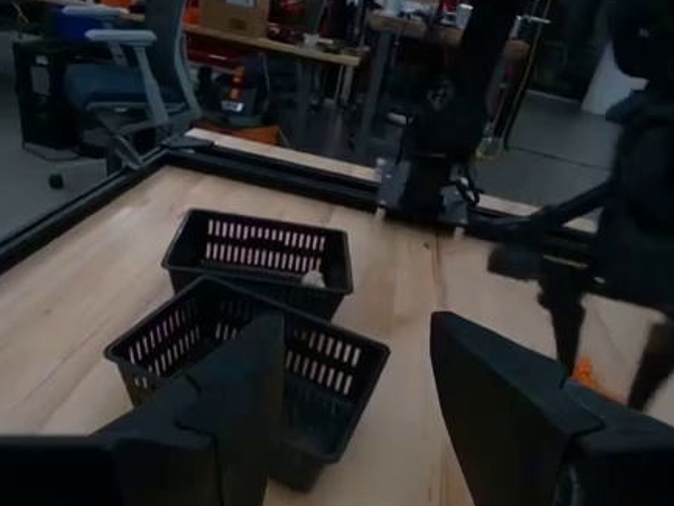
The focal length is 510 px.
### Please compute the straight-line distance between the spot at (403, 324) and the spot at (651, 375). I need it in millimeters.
206 mm

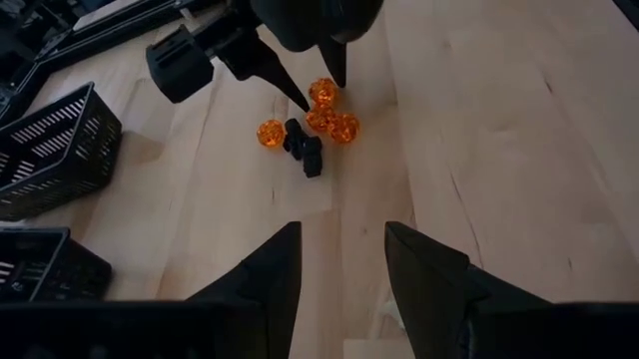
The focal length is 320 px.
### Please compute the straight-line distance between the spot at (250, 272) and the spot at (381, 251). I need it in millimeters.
135 mm

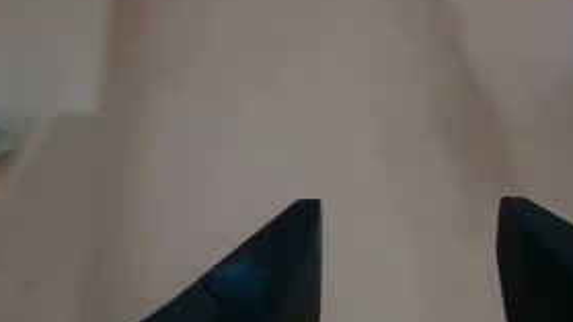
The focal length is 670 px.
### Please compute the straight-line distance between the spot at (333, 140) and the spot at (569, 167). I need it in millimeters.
85 mm

